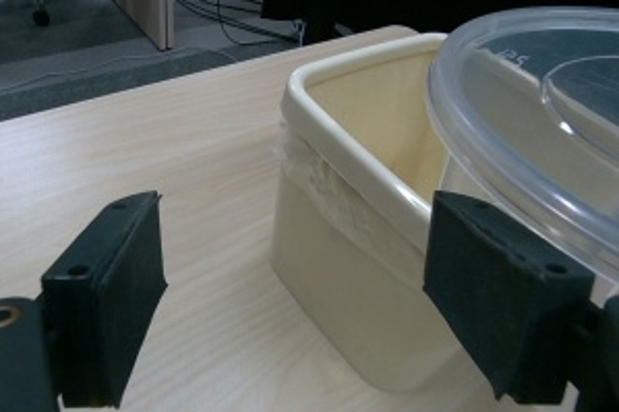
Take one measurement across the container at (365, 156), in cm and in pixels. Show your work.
Physical size ≈ 20.3 cm
Edges: (353, 52), (369, 382)
Size in pixels = √((369 − 353)² + (382 − 52)²) = 330 px
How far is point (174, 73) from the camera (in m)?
1.73
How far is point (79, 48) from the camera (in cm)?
178.7
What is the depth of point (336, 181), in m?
0.22
